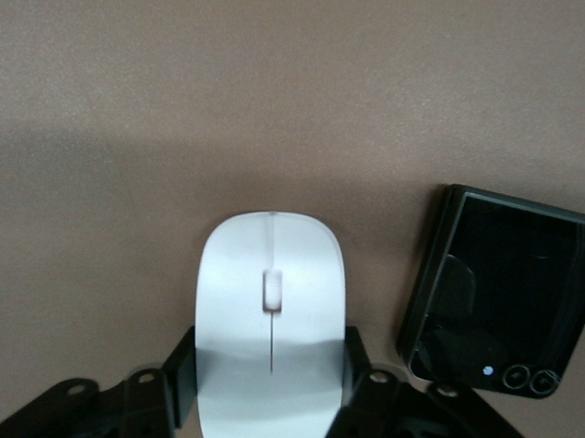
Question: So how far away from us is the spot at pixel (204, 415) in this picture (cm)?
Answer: 13.8 centimetres.

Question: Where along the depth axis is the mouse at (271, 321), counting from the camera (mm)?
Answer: 134 millimetres.

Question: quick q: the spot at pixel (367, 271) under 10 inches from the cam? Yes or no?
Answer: Yes.

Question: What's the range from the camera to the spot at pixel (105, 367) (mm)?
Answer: 152 millimetres.

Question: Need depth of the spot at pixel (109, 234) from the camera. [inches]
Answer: 5.6 inches.

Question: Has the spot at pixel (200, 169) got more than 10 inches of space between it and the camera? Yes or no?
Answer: No.

